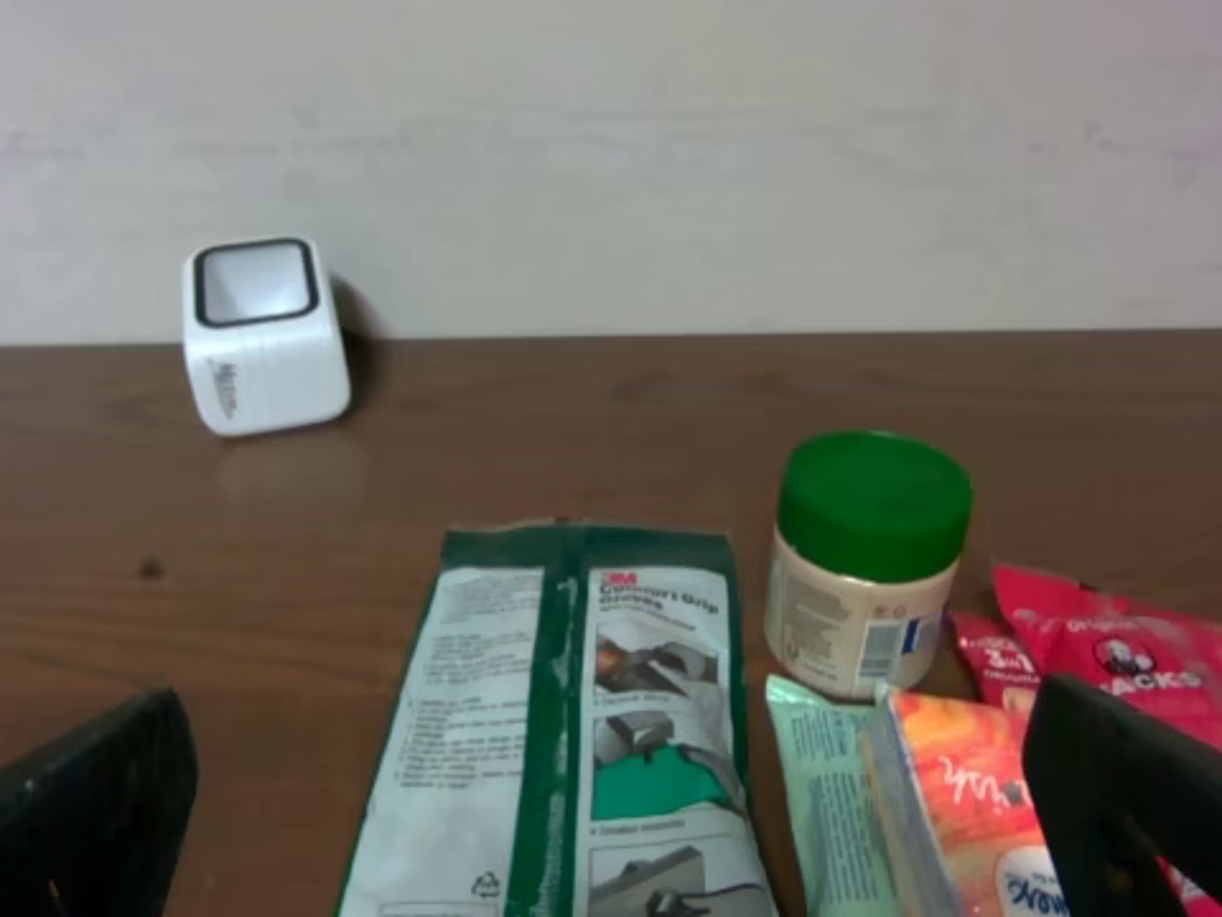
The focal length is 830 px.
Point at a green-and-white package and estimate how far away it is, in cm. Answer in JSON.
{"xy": [821, 727], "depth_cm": 27.8}
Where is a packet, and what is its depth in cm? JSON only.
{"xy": [556, 803], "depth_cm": 26.2}
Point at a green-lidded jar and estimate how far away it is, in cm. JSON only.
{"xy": [877, 492], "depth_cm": 28.9}
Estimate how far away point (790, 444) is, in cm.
48.1
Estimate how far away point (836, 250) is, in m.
0.584
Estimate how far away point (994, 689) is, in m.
0.306
